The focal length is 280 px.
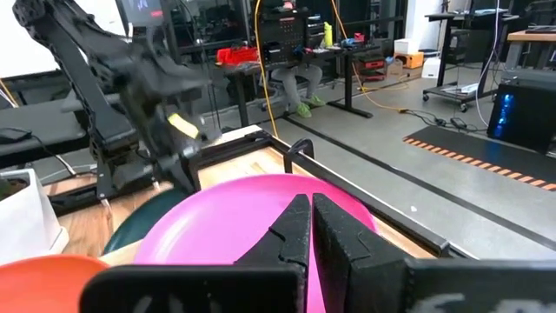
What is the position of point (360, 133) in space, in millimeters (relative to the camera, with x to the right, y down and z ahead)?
(808, -249, 3009)

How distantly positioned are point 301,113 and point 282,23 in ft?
4.33

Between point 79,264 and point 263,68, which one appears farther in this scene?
point 263,68

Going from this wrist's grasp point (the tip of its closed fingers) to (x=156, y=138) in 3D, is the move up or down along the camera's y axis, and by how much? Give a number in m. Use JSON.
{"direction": "up", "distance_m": 0.045}

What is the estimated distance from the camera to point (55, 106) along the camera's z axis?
1.15m

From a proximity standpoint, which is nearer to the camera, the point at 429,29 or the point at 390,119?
the point at 390,119

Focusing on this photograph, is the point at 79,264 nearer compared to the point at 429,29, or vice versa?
the point at 79,264

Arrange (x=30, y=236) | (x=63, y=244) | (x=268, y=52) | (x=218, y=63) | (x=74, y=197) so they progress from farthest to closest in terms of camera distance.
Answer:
(x=218, y=63) → (x=268, y=52) → (x=74, y=197) → (x=63, y=244) → (x=30, y=236)

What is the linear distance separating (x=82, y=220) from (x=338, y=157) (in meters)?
2.21

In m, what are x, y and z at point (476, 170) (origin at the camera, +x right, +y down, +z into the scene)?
(1.504, 0.109, 2.193)

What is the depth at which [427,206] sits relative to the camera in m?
1.87

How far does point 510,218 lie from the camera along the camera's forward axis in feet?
5.58

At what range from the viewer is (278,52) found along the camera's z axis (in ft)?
8.03

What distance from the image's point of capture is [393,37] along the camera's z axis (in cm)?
515.4

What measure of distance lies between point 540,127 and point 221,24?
336.5cm

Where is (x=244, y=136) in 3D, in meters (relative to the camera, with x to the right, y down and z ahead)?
(-0.120, -0.064, 0.864)

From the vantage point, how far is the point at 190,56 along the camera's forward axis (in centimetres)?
345.4

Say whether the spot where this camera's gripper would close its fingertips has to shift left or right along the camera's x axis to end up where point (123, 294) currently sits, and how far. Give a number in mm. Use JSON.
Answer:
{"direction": "left", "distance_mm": 31}

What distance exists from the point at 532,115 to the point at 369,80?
106.06 inches

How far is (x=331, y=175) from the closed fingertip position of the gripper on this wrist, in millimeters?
514

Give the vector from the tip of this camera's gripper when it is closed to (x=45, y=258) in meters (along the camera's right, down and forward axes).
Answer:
(-0.190, 0.058, 0.102)

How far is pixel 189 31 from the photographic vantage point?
3.33m

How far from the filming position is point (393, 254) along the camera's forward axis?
62 mm

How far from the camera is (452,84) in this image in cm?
371.8

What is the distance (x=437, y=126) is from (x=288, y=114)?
170.9cm

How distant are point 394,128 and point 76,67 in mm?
2977

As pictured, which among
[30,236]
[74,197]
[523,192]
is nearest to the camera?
[30,236]
